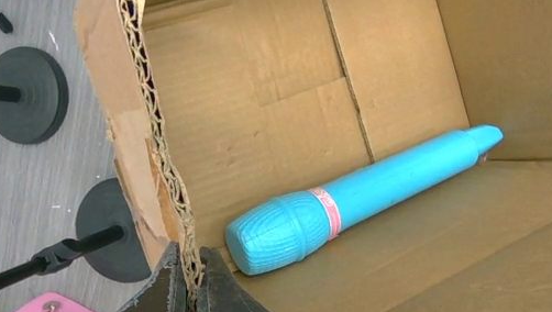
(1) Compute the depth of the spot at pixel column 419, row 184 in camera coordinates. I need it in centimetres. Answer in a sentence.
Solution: In this image, the depth of the spot at pixel column 419, row 184 is roughly 37.2 centimeters.
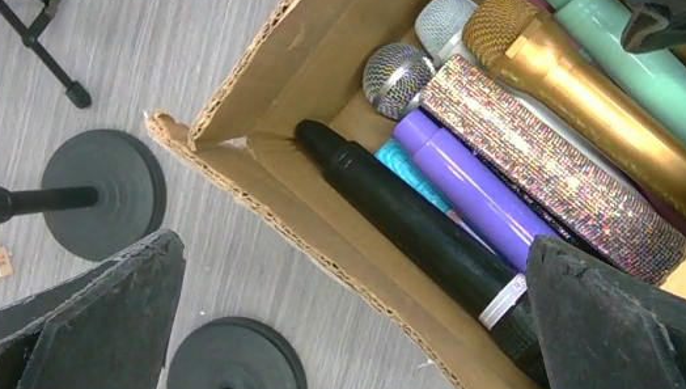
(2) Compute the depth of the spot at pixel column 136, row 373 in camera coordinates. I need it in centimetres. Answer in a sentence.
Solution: In this image, the depth of the spot at pixel column 136, row 373 is roughly 12.2 centimeters.
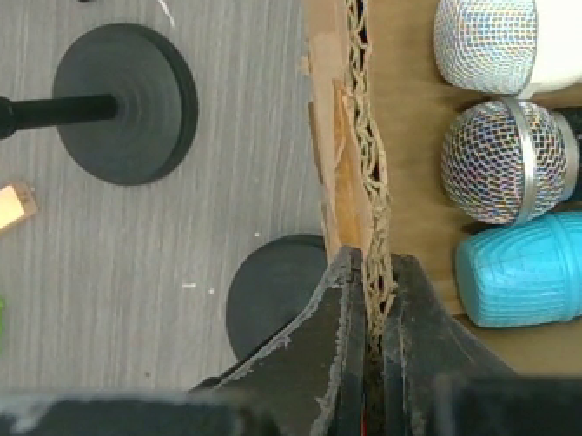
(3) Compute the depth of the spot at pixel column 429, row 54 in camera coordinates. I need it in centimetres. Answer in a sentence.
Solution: In this image, the depth of the spot at pixel column 429, row 54 is roughly 29.4 centimeters.
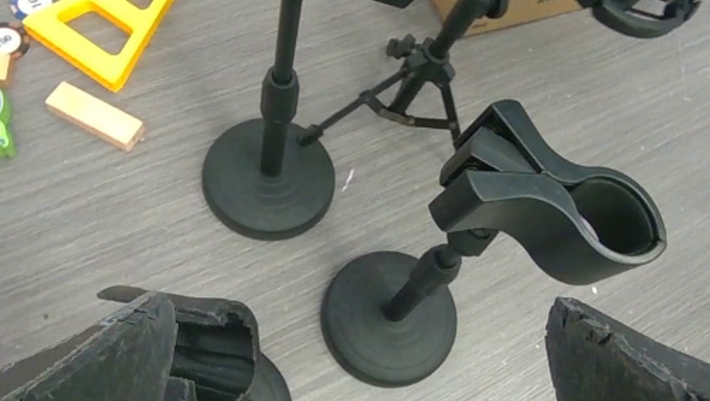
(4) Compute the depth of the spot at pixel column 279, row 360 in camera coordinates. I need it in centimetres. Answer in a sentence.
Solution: In this image, the depth of the spot at pixel column 279, row 360 is roughly 46.3 centimeters.
